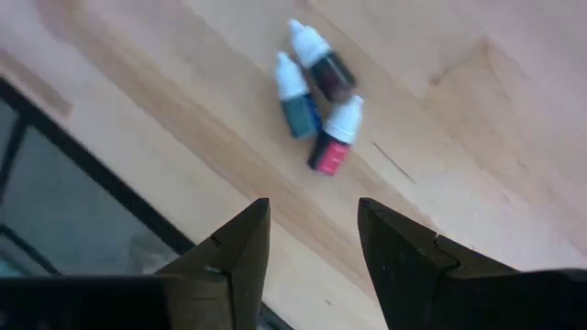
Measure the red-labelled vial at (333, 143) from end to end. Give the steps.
True span ≈ 4.7 cm
Edge pixels: (319, 171), (358, 96)
Span in the image = √((358 − 319)² + (171 − 96)²) = 85 px
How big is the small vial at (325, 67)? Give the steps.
True span ≈ 5.2 cm
Edge pixels: (290, 19), (348, 98)
Span in the image = √((348 − 290)² + (98 − 19)²) = 98 px
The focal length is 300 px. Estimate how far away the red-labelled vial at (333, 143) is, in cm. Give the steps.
Depth = focal length × true span / span in the image = 300 × 4.7 / 85 = 16.6 cm
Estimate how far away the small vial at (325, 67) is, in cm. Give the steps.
Depth = focal length × true span / span in the image = 300 × 5.2 / 98 = 15.9 cm
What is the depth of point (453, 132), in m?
0.165
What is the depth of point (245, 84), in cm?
18.7
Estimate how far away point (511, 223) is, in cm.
17.2
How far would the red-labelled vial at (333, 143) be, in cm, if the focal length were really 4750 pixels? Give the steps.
Depth = focal length × true span / span in the image = 4750 × 4.7 / 85 = 262.6 cm
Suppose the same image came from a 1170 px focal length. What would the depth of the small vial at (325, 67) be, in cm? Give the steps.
Depth = focal length × true span / span in the image = 1170 × 5.2 / 98 = 62.1 cm
